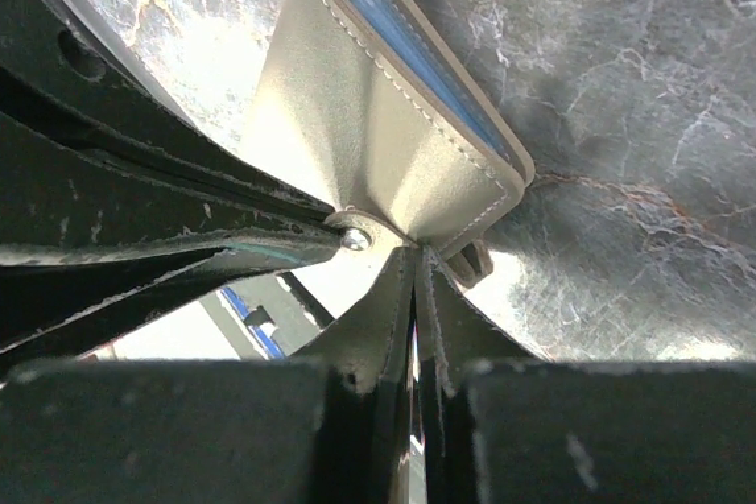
Prompt: Along the approach axis only, how far from the fingertips to the card holder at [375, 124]? [mm] Use a full sentence.
Response: The axial distance from the jaws to the card holder is 15 mm.

Prompt: How big is the sideways gap from the hand to the card holder, and which way? [mm] Use a full sentence.
Response: Measured left/right from the fingertips, the card holder sits 9 mm to the left.

